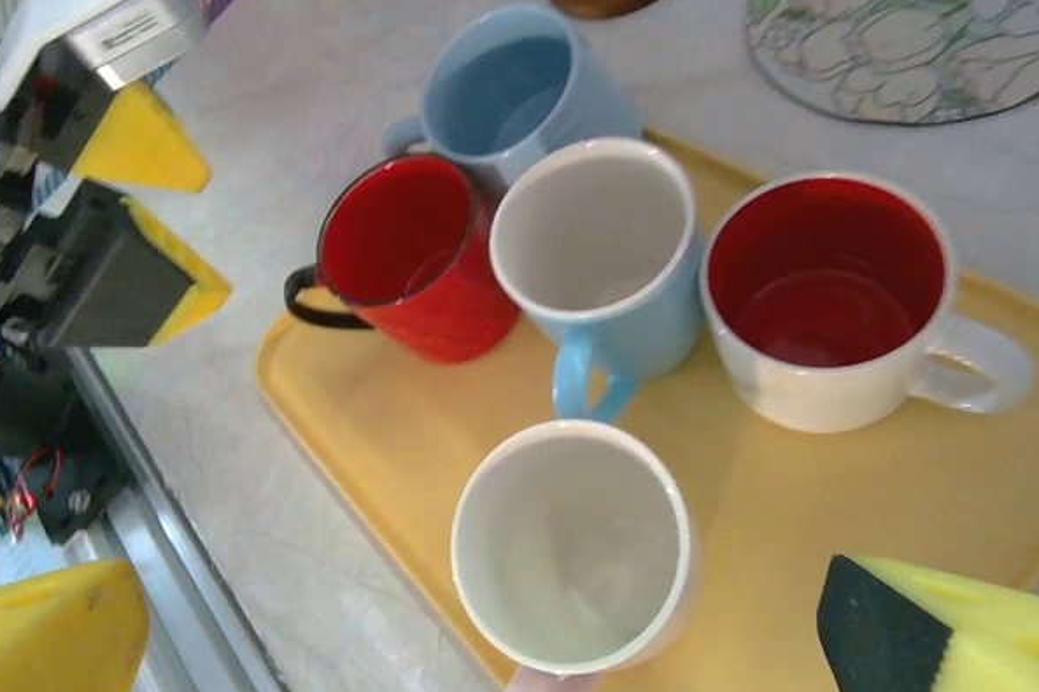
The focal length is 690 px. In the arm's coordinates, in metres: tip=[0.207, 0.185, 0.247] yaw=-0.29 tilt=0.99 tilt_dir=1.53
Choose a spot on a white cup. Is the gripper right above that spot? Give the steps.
White cup: pixel (575, 543)
Spot straight below the gripper: (643, 650)
Offset right in the picture ≈ -0.038 m
Offset up in the picture ≈ 0.049 m
Picture right, in the arm's axes = (cos(yaw), sin(yaw)) = (cos(-0.29), sin(-0.29)) = (0.958, -0.286)
Picture up, in the arm's axes = (-sin(yaw), cos(yaw)) = (0.286, 0.958)
Move = offset right × picture right + offset up × picture up = -0.038 × (0.958, -0.286) + 0.049 × (0.286, 0.958) = (-0.022, 0.058) m
New position = tip + move = (0.207, 0.185) + (-0.022, 0.058) = (0.185, 0.243) m
Length of the move = √((-0.022)² + 0.058²) = 0.062 m
Lined up (within 0.02 m)? 0.062 ≥ 0.02, so no
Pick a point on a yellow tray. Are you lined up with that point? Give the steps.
Yellow tray: pixel (932, 486)
Spot straight below the gripper: (643, 650)
Offset right in the picture ≈ 0.109 m
Offset up in the picture ≈ 0.063 m
Picture right, in the arm's axes = (cos(yaw), sin(yaw)) = (cos(-0.29), sin(-0.29)) = (0.958, -0.286)
Picture up, in the arm's axes = (-sin(yaw), cos(yaw)) = (0.286, 0.958)
Move = offset right × picture right + offset up × picture up = 0.109 × (0.958, -0.286) + 0.063 × (0.286, 0.958) = (0.122, 0.029) m
New position = tip + move = (0.207, 0.185) + (0.122, 0.029) = (0.329, 0.214) m
Length of the move = √(0.122² + 0.029²) = 0.125 m
Lined up (within 0.02 m)? 0.125 ≥ 0.02, so no
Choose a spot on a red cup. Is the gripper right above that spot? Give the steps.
Red cup: pixel (403, 235)
Spot straight below the gripper: (643, 650)
Offset right in the picture ≈ -0.119 m
Offset up in the picture ≈ 0.223 m
Picture right, in the arm's axes = (cos(yaw), sin(yaw)) = (cos(-0.29), sin(-0.29)) = (0.958, -0.286)
Picture up, in the arm's axes = (-sin(yaw), cos(yaw)) = (0.286, 0.958)
Move = offset right × picture right + offset up × picture up = -0.119 × (0.958, -0.286) + 0.223 × (0.286, 0.958) = (-0.050, 0.248) m
New position = tip + move = (0.207, 0.185) + (-0.050, 0.248) = (0.157, 0.433) m
Length of the move = √((-0.050)² + 0.248²) = 0.253 m
Lined up (within 0.02 m)? 0.253 ≥ 0.02, so no
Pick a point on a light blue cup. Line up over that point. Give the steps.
Light blue cup: pixel (594, 246)
Spot straight below the gripper: (643, 650)
Offset right in the picture ≈ -0.010 m
Offset up in the picture ≈ 0.185 m
Picture right, in the arm's axes = (cos(yaw), sin(yaw)) = (cos(-0.29), sin(-0.29)) = (0.958, -0.286)
Picture up, in the arm's axes = (-sin(yaw), cos(yaw)) = (0.286, 0.958)
Move = offset right × picture right + offset up × picture up = -0.010 × (0.958, -0.286) + 0.185 × (0.286, 0.958) = (0.043, 0.180) m
New position = tip + move = (0.207, 0.185) + (0.043, 0.180) = (0.250, 0.365) m
Length of the move = √(0.043² + 0.180²) = 0.185 m
Lined up before moving (within 0.02 m)? 0.185 ≥ 0.02, so no
